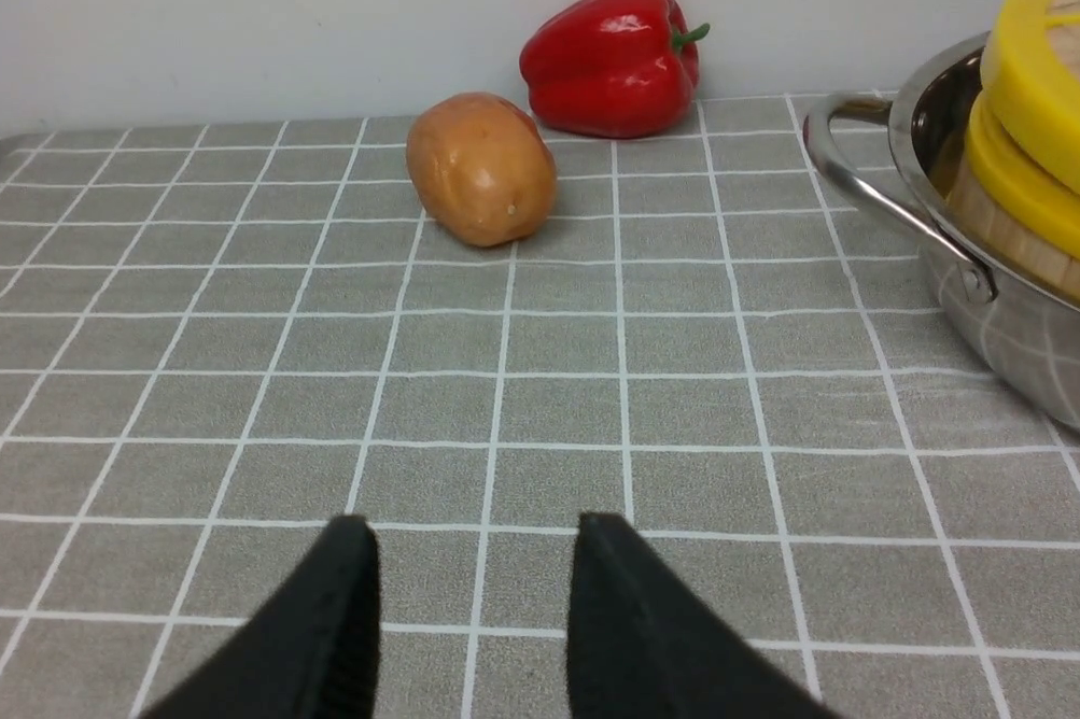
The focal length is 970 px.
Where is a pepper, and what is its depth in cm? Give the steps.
Pixel: (611, 57)
Edge pixels: (528, 91), (695, 42)
Apparent span = √((695 - 528)² + (91 - 42)²) = 174 px
True span ≈ 8.8 cm
Depth = focal length · true span / apparent span = 970 · 8.8 / 174 = 49.1 cm
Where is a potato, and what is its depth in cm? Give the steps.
Pixel: (482, 169)
Edge pixels: (421, 200), (543, 140)
Apparent span = √((543 - 421)² + (200 - 140)²) = 136 px
True span ≈ 6.0 cm
Depth = focal length · true span / apparent span = 970 · 6.0 / 136 = 42.8 cm
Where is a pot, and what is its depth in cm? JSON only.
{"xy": [998, 341], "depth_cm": 32.4}
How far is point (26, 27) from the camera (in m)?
0.55
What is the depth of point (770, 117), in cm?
51.6
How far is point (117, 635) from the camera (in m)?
0.29
